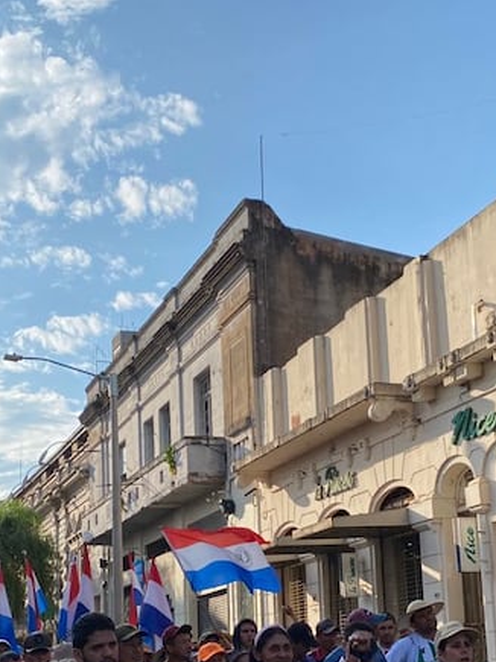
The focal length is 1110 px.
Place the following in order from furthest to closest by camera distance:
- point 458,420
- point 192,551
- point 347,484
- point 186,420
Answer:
point 186,420 → point 347,484 → point 458,420 → point 192,551

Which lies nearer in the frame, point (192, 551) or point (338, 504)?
point (192, 551)

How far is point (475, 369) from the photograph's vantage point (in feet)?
54.5

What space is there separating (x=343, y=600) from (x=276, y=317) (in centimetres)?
760

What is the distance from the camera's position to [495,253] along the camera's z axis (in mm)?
16619

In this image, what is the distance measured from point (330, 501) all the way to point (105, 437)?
19381 millimetres

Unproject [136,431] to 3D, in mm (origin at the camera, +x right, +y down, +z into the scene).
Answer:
(-3487, 3174, 35186)

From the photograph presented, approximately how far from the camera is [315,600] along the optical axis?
2215 cm

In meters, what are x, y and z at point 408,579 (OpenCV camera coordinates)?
(2.81, 4.33, 19.03)

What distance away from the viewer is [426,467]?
1807 centimetres

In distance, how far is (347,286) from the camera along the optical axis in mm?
27965

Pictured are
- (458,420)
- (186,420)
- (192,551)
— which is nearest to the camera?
(192,551)

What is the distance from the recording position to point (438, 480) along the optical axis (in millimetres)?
17615

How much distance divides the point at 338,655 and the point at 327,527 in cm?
878

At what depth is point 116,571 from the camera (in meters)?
24.7

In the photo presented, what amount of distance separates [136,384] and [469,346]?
2008cm

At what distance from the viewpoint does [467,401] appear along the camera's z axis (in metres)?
17.0

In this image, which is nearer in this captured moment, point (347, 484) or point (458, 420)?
point (458, 420)

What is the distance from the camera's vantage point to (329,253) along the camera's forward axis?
27.8 m

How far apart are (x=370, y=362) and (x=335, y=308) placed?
23.8 feet

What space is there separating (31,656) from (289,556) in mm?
14249

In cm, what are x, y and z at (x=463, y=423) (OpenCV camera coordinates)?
(332, 142, 1698)

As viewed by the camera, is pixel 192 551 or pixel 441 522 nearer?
pixel 192 551
